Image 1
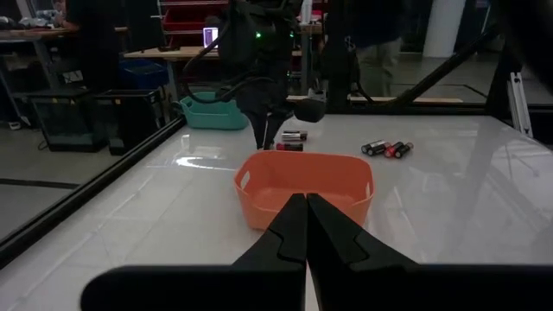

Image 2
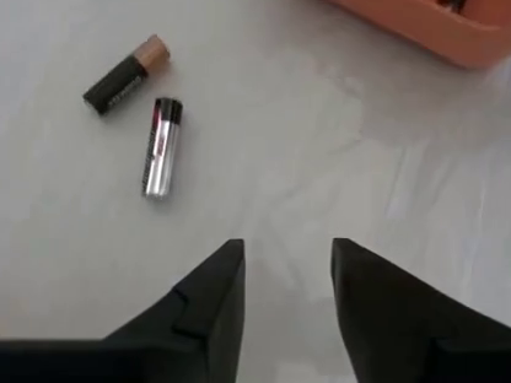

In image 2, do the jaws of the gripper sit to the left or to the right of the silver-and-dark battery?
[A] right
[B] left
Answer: [A] right
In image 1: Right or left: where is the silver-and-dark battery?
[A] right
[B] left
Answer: [A] right
